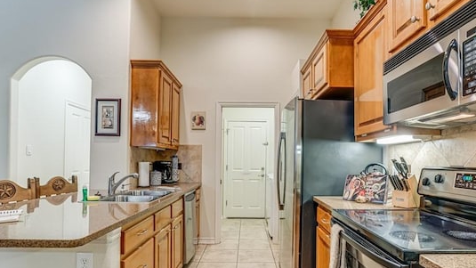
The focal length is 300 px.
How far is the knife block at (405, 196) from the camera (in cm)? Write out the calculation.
Edges: (411, 175), (410, 208)
Physical size ≈ 21.9 cm
Size in the image = √((411 − 410)² + (208 − 175)²) = 33 px
Depth = focal length × physical size / size in the image = 300 × 21.9 / 33 = 199.1 cm
